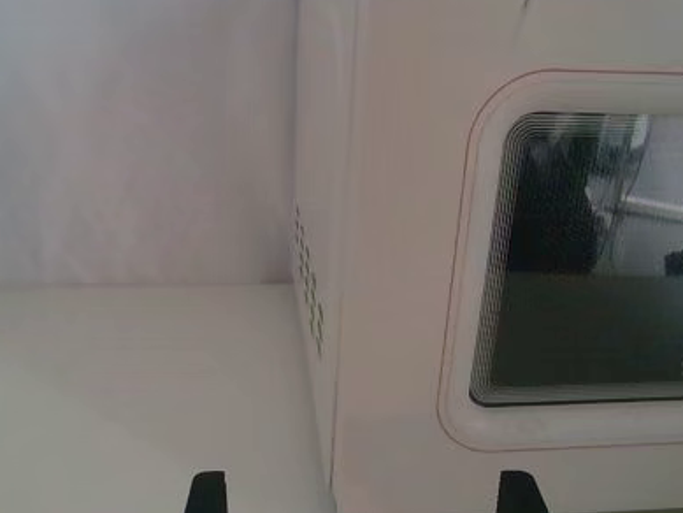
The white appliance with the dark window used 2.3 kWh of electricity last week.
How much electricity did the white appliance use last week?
It used 2.3 kWh of electricity last week.
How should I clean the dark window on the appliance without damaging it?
Wipe it gently with a soft, damp cloth and avoid abrasive pads.
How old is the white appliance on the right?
I can't tell its age from the photo.
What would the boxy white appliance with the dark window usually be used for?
It looks like a microwave, which is normally used for heating food.
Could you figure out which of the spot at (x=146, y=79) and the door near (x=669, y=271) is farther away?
spot at (x=146, y=79)
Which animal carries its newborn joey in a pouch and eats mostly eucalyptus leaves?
The koala does.
